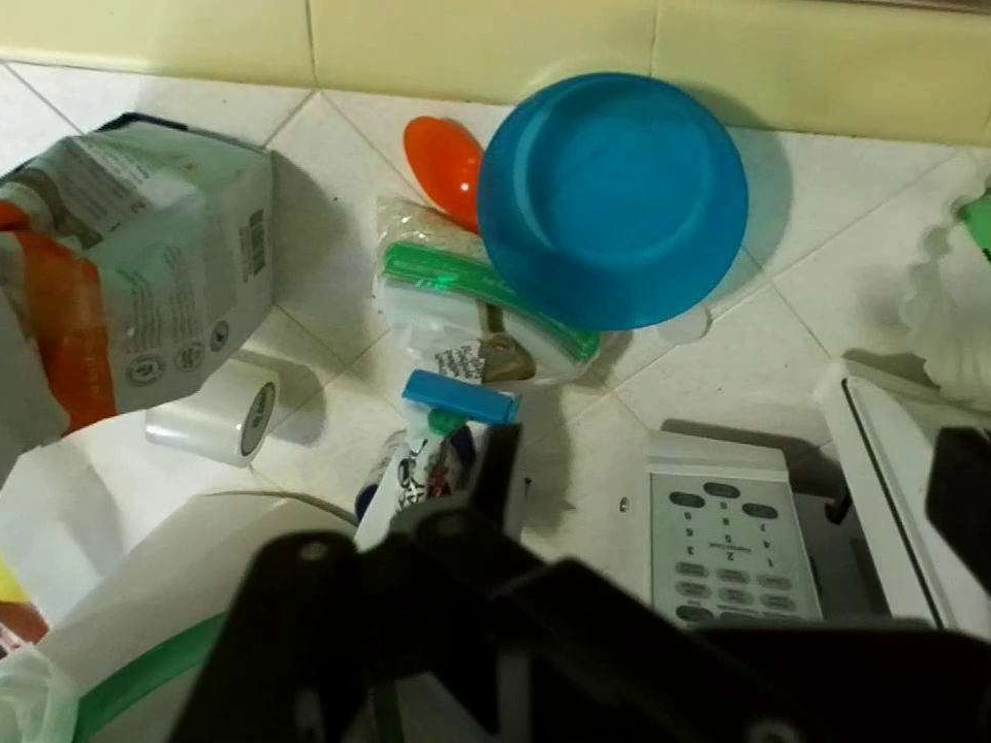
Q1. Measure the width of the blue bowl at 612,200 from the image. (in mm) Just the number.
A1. 121

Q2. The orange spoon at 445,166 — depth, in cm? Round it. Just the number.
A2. 36

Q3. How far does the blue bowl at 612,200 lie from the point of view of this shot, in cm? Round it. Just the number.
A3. 38

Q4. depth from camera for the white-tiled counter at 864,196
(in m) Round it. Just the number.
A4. 0.37

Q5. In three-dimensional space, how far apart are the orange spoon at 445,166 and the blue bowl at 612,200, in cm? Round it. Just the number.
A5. 8

